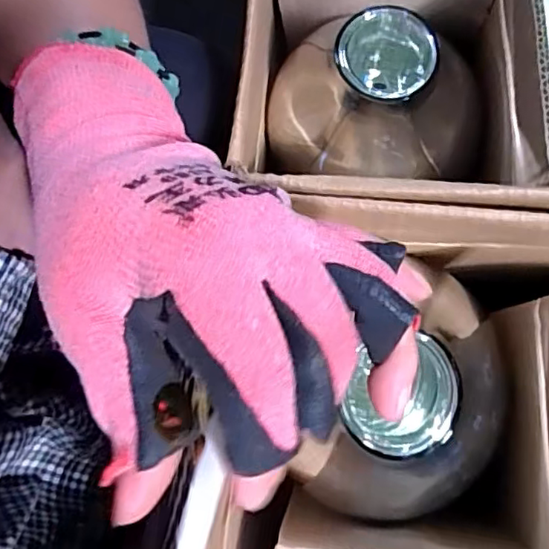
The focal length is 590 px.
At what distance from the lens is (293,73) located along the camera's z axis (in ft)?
1.113

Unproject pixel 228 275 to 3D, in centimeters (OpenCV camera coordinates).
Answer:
(-1.0, -0.1, 14.6)

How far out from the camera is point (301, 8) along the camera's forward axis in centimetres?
36.3

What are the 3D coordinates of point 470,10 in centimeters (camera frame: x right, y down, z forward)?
(12.4, -16.6, 33.7)

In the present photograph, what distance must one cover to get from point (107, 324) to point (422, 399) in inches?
5.60

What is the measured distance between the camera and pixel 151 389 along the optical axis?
16.7cm

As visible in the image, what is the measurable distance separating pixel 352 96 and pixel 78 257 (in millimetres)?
186

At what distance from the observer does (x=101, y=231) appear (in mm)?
157

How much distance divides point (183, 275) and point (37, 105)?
98 mm

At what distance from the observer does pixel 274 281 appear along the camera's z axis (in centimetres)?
15.6

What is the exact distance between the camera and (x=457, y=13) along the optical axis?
341 mm

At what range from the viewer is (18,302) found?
0.994 ft

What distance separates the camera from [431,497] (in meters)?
0.310

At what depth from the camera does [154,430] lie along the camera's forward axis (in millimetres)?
164

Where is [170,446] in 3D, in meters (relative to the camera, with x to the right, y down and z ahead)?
(-0.025, 0.042, 0.164)

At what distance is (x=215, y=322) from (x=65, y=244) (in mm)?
50
